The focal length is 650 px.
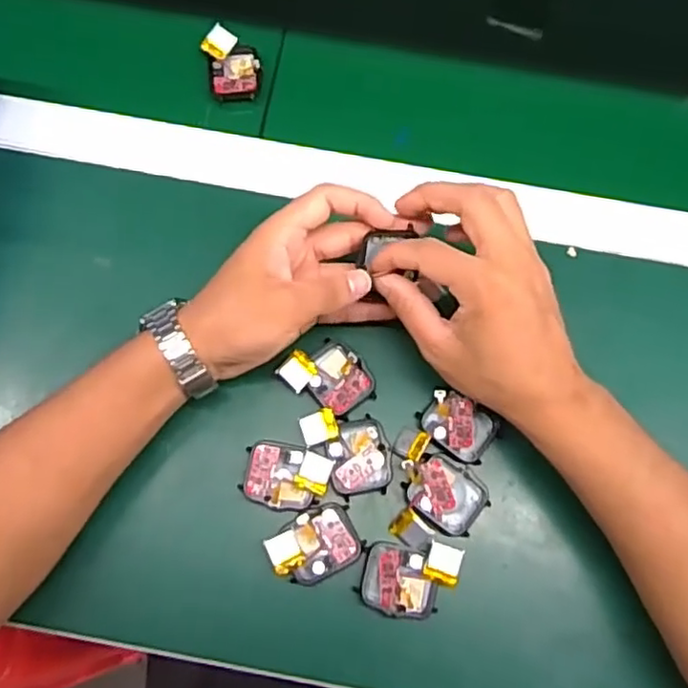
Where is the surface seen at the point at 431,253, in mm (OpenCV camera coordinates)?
(47, -49, 348)

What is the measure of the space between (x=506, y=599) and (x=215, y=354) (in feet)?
0.74

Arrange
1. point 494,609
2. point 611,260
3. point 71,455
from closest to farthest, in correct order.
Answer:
point 71,455
point 494,609
point 611,260

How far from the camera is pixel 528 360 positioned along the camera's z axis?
13.49 inches

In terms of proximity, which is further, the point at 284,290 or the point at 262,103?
the point at 262,103

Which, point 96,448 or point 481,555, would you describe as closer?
point 96,448

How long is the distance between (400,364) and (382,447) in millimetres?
61

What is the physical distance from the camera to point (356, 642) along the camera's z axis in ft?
1.32

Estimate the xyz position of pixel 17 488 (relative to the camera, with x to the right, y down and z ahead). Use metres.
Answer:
(-0.170, 0.075, 0.336)

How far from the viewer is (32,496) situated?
33.7cm

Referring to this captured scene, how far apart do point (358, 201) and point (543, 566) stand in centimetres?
24.4

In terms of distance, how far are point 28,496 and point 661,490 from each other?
1.078 feet

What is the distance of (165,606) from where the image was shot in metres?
0.39

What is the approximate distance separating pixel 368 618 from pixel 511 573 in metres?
0.09

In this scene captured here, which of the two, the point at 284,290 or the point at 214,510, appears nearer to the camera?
the point at 284,290

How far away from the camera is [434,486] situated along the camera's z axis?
0.38 meters

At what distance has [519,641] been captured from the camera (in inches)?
15.03

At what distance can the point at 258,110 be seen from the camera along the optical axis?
469 millimetres

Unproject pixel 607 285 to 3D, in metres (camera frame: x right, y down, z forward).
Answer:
(0.179, -0.040, 0.440)

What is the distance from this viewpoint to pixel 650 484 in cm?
33.4

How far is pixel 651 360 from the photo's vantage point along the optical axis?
1.425 feet

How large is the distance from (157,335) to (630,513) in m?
0.27

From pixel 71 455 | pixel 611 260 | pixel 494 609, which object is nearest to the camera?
pixel 71 455
